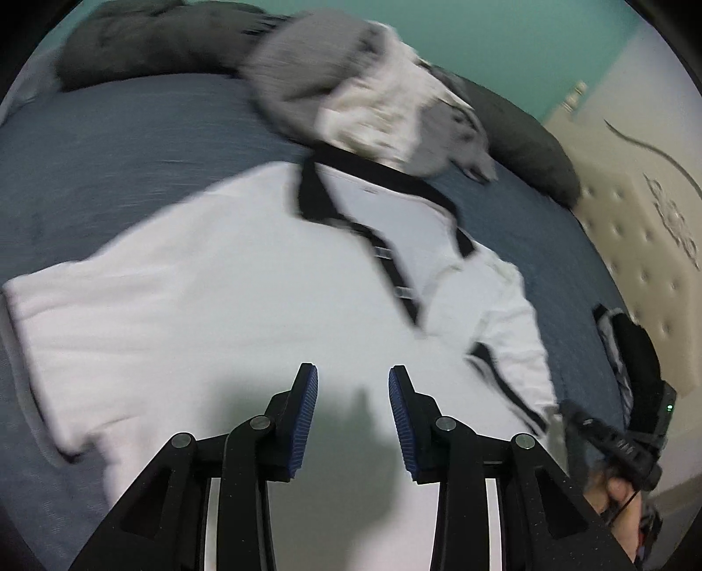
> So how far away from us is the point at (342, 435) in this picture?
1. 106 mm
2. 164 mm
2
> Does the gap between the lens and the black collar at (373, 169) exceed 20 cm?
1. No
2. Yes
2
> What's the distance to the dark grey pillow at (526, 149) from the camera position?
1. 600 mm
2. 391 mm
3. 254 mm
1
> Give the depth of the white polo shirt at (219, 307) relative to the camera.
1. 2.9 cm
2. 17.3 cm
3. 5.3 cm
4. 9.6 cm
2
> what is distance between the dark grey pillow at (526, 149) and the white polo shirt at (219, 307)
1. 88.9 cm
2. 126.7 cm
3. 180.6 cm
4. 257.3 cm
1
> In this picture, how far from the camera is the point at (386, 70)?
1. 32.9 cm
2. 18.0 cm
1
